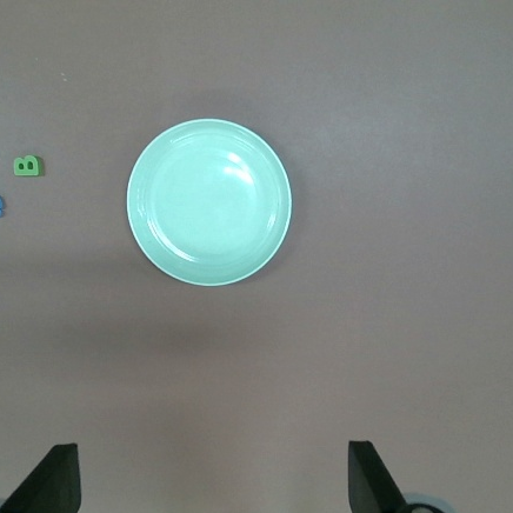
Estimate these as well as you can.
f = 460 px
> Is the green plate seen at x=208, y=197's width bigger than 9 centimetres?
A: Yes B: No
A
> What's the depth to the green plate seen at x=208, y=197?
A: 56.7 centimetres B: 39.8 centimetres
A
